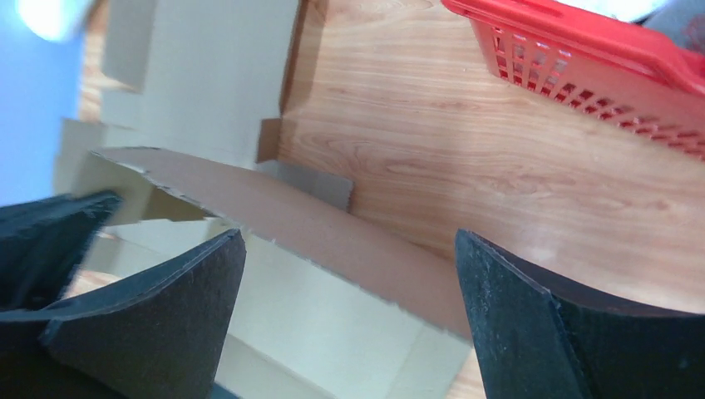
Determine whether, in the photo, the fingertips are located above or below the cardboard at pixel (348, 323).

above

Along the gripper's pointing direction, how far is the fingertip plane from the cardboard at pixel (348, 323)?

around 8.9 cm

